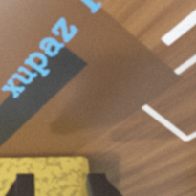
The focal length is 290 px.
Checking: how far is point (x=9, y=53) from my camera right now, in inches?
4.4 inches
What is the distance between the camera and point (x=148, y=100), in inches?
5.0 inches
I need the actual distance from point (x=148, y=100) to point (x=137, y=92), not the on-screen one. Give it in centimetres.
0.7 centimetres
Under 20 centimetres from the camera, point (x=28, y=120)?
yes
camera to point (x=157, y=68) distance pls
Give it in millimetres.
118 millimetres
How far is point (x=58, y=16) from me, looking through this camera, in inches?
4.1 inches
